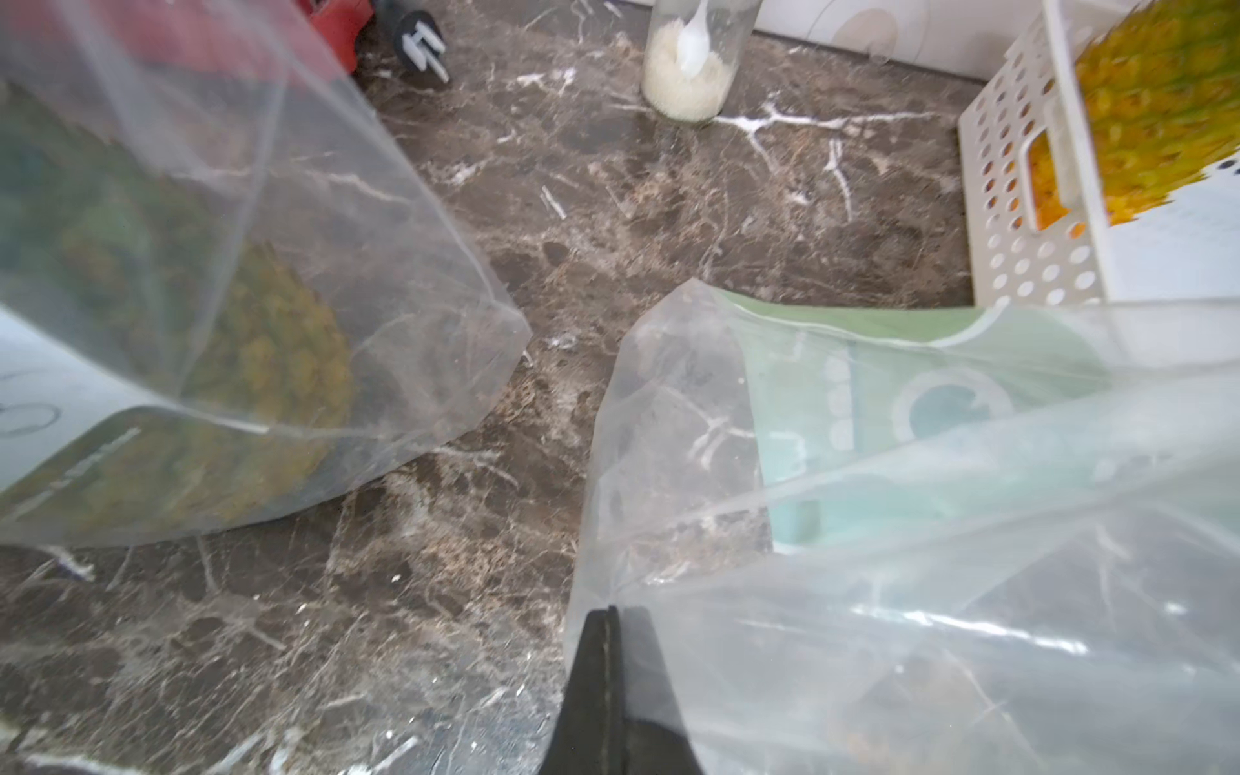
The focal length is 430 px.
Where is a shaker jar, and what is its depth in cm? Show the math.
Pixel: (699, 30)
Opposite edges: (646, 48), (739, 63)
Apparent span = sqrt((739 - 646)^2 + (63 - 48)^2) = 94 px
Physical span ≈ 6.3 cm
Distance = focal length * physical span / apparent span = 430 * 6.3 / 94 = 28.8 cm
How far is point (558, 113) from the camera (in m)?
0.303
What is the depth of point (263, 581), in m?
0.196
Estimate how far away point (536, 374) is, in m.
0.242
